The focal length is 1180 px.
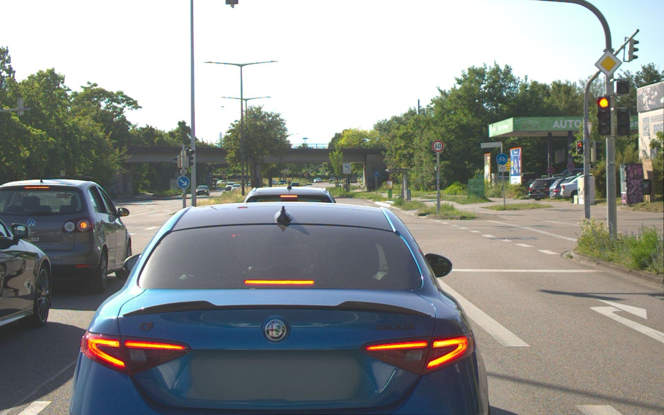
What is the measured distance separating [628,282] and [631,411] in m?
11.3

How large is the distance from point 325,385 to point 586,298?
1223 cm

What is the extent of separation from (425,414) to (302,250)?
1.01 meters

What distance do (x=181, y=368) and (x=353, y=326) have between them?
27.0 inches

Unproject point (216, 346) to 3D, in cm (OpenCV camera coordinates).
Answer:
(-44, 55, 457)

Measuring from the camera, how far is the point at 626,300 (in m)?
16.3

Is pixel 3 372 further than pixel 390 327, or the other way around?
pixel 3 372

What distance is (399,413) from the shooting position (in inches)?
182

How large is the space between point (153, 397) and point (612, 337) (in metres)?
8.38

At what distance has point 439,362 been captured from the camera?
4.72 m

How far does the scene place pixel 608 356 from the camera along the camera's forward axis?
10909 millimetres

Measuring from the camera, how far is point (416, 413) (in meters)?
4.57

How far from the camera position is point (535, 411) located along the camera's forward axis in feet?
26.5

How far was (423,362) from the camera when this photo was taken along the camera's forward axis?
4.58 metres

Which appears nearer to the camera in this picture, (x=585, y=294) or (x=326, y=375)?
(x=326, y=375)

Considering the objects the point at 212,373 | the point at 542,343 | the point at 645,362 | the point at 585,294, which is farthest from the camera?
the point at 585,294

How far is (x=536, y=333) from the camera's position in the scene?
12.4 m

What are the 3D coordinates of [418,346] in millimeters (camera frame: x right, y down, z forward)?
(348, 556, 4635)

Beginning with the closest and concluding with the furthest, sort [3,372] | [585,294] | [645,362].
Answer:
[3,372] < [645,362] < [585,294]

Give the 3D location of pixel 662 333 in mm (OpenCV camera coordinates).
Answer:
(3521, 1371, 12551)

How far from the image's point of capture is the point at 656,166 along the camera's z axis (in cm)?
5610

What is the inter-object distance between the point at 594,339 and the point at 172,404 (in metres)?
8.15

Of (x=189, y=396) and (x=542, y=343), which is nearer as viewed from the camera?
(x=189, y=396)
